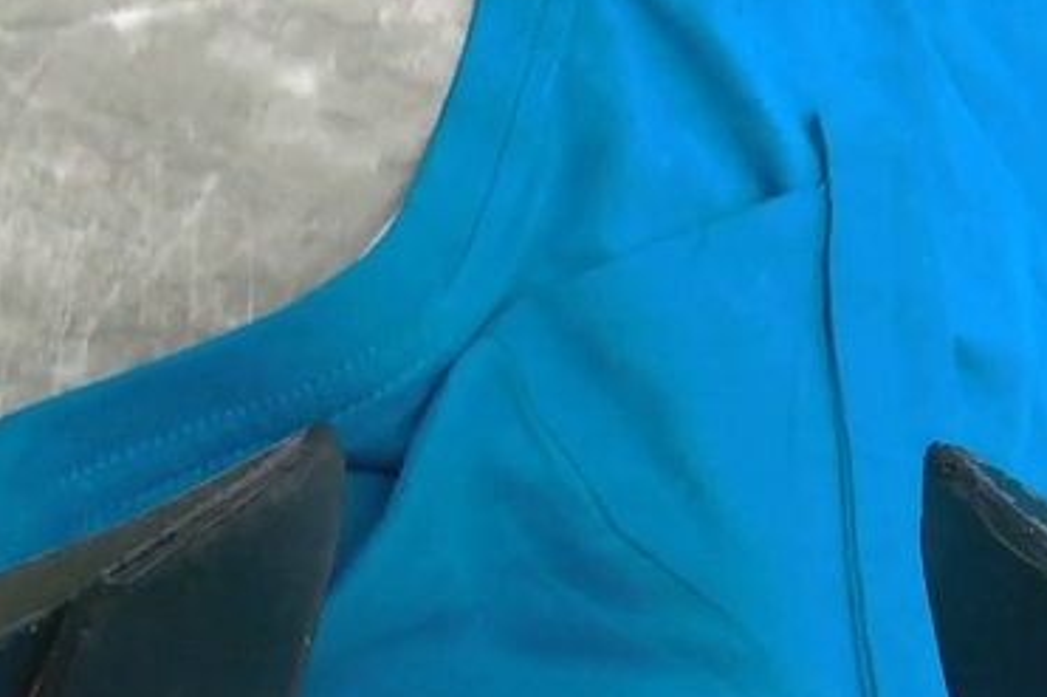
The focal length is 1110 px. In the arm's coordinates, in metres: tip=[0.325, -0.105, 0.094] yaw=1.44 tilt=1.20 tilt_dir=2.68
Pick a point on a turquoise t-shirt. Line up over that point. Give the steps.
Turquoise t-shirt: at (783, 213)
Spot straight below the gripper: (387, 485)
Gap right in the image ~ 0.099 m
Gap up in the image ~ 0.071 m
Image right, in the arm's axes = (cos(yaw), sin(yaw)) = (cos(1.44), sin(1.44)) = (0.130, 0.991)
Image up, in the arm's axes = (-sin(yaw), cos(yaw)) = (-0.991, 0.130)
Move = gap right * image right + gap up * image up = 0.099 * (0.130, 0.991) + 0.071 * (-0.991, 0.130) = (-0.057, 0.107) m
Goal = tip + move = (0.325, -0.105) + (-0.057, 0.107) = (0.268, 0.002) m
Distance to move = sqrt((-0.057)**2 + 0.107**2) = 0.121 m
Lined up to begin with (within 0.02 m)? 0.121 >= 0.02, so no
